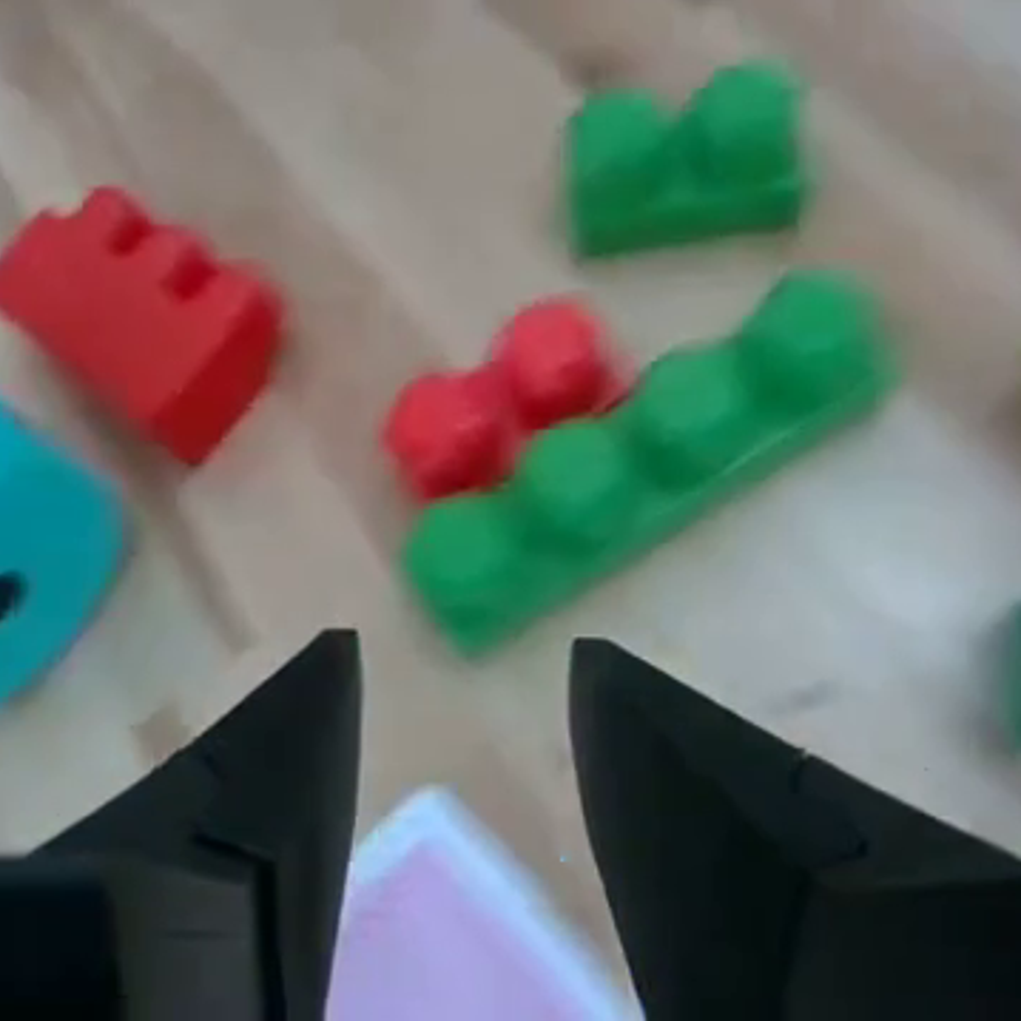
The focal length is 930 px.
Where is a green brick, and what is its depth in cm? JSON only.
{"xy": [627, 470], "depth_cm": 21.1}
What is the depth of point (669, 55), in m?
0.285
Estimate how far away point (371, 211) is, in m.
0.299
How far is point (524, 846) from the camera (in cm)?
22.0
